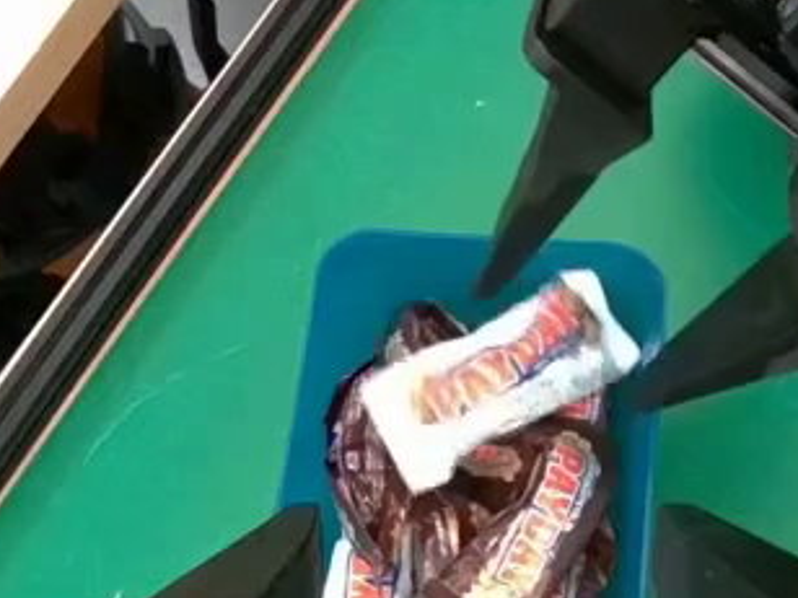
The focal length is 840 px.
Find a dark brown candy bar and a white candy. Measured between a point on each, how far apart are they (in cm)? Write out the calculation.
Dark brown candy bar: at (485, 596), depth ≈ 29.1 cm
White candy: at (485, 381), depth ≈ 30.7 cm
Difference across the image ≈ 7.5 cm
Depth difference = 30.7 - 29.1 = 1.6 cm
Distance = sqrt(difference across the image^2 + depth difference^2) = sqrt(7.5^2 + 1.6^2) = 7.7 cm
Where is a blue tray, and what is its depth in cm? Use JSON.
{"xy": [387, 267], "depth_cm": 32.5}
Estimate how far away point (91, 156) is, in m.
0.911
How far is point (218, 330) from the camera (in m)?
0.387
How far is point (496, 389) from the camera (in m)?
0.307
